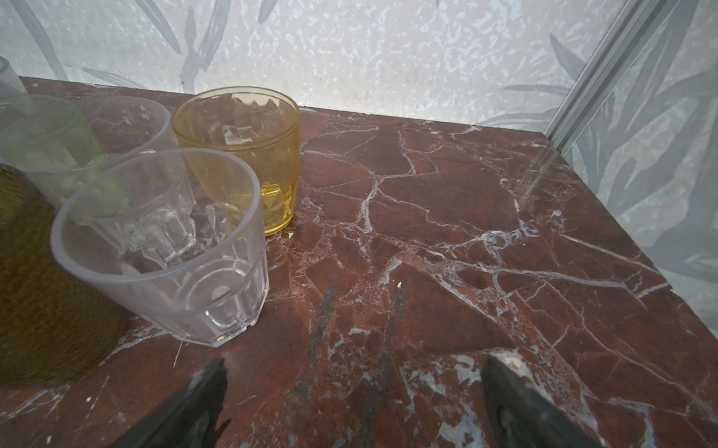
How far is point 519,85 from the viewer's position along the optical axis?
15.67 inches

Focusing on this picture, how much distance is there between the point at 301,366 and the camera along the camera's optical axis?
16.2cm

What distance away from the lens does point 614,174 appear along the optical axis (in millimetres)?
352

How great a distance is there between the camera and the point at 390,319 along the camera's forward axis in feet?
0.618

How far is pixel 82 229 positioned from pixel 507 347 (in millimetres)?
258

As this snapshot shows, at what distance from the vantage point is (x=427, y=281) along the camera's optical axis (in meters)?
0.213

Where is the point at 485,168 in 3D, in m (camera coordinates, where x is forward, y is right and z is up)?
(0.330, 0.159, 0.065)

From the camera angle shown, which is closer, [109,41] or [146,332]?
[146,332]

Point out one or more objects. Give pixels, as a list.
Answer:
- clear glass [165,247]

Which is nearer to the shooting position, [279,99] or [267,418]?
[267,418]

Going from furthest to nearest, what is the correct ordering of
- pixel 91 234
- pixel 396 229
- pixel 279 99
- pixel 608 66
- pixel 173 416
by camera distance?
pixel 608 66, pixel 396 229, pixel 279 99, pixel 91 234, pixel 173 416

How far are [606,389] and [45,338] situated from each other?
0.321 metres

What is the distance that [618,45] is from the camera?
0.340m

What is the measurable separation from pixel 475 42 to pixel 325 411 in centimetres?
44.1

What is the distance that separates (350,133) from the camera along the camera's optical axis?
0.351m

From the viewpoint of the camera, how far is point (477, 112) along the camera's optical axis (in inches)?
16.76

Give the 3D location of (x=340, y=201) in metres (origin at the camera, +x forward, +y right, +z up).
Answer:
(0.264, -0.020, 0.021)

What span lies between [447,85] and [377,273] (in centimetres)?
32.6
